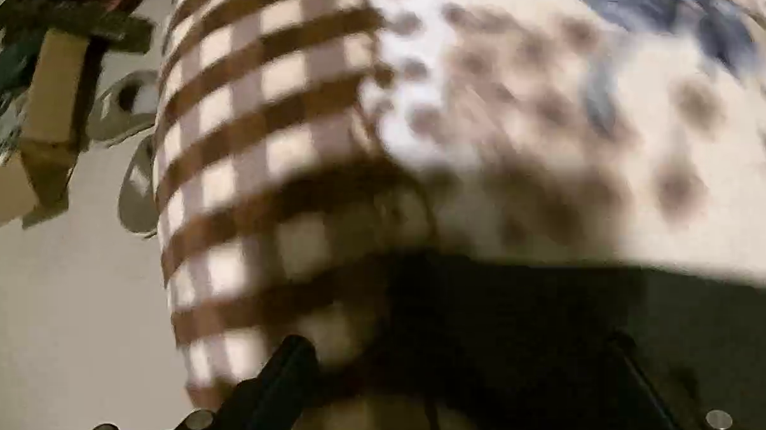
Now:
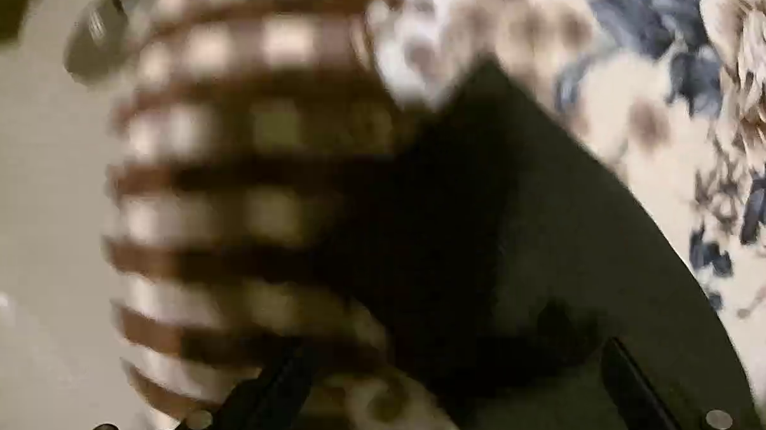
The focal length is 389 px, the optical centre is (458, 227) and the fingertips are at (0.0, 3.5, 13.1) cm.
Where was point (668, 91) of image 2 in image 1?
[700, 59]
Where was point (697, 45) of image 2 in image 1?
[708, 0]
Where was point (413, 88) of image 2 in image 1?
[430, 157]
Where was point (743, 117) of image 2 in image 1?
out of view
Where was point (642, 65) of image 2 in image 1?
[664, 43]
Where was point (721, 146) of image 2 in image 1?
out of view
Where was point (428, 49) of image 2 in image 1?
[432, 111]
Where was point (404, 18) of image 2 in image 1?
[398, 88]
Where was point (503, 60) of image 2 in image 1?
[516, 94]
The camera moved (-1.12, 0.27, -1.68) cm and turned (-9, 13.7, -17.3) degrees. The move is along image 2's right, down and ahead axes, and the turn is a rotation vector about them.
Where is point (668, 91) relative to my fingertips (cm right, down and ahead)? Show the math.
Same point in image 1: (700, 59)
Lens distortion: too large to triangulate
Depth ≈ 15.9 cm
Right of the camera ≈ 10.1 cm
Down from the camera ≈ -6.6 cm
From the fingertips = (right, down, depth) − fingertips = (10.1, -6.6, 15.9) − (0.0, 3.5, 13.1) = (10.1, -10.1, 2.8) cm
Would closing now pinch that exact spot? no
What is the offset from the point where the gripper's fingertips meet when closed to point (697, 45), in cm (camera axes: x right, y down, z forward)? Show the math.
Same point in image 1: (708, 0)
Lens distortion: too large to triangulate
Depth ≈ 16.6 cm
Right of the camera ≈ 13.1 cm
Down from the camera ≈ -10.0 cm
From the fingertips = (right, down, depth) − fingertips = (13.1, -10.0, 16.6) − (0.0, 3.5, 13.1) = (13.1, -13.5, 3.5) cm
Would closing now pinch that exact spot? no
